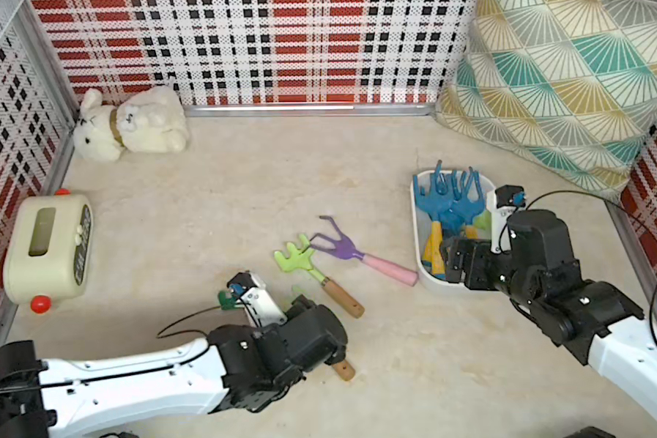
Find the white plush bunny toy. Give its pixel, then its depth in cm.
(154, 119), 106.7 cm
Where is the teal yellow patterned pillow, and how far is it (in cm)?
(561, 77), 93.6 cm
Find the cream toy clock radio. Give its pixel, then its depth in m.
(48, 245), 0.900 m
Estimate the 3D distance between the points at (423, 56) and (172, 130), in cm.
57.5
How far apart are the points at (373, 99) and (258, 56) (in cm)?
30.3
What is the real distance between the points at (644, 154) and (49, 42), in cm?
123.3
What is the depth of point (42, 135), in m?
1.176
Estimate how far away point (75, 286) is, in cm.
90.8
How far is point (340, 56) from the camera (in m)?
1.201
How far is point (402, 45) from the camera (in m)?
1.178
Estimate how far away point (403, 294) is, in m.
0.950
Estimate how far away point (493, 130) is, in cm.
109.4
